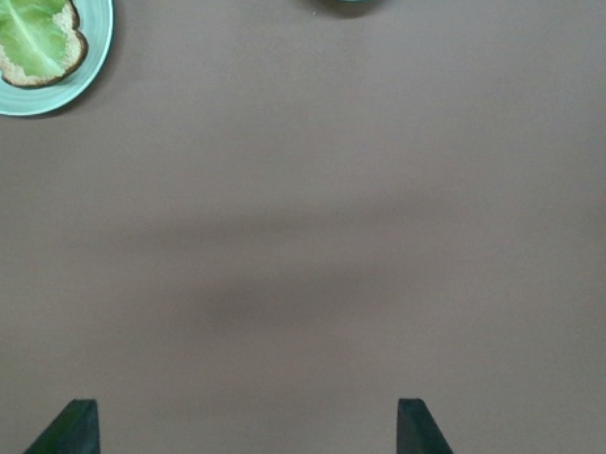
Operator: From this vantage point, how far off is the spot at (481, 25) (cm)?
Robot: 52.2 cm
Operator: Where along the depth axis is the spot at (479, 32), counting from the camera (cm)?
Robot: 52.3 cm
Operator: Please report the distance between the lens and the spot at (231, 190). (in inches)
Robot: 21.4 in
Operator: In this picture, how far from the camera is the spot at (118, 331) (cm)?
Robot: 57.2 cm
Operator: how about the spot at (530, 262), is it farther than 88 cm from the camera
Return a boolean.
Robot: false
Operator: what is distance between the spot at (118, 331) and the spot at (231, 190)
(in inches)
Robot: 8.2 in
